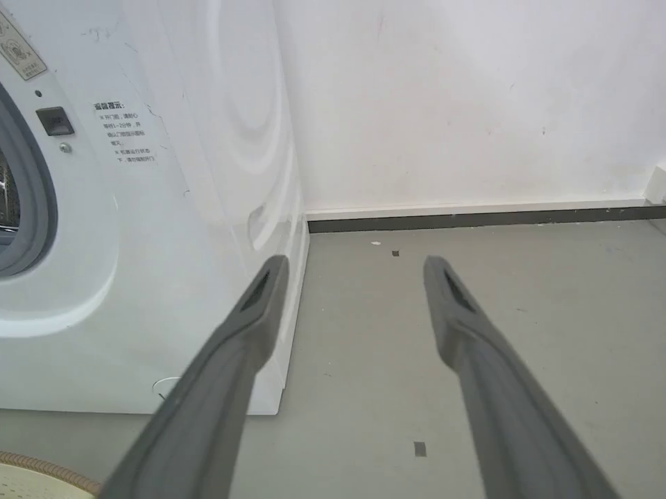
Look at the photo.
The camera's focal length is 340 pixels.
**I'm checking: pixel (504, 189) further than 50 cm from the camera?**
yes

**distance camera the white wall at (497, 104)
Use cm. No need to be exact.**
roughly 71 cm

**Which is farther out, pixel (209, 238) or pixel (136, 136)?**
pixel (209, 238)

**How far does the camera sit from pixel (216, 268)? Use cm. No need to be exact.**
roughly 34 cm

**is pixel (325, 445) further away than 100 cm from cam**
no

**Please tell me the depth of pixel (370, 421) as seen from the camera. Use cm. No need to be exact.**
roughly 54 cm

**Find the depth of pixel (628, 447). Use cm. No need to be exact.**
roughly 47 cm

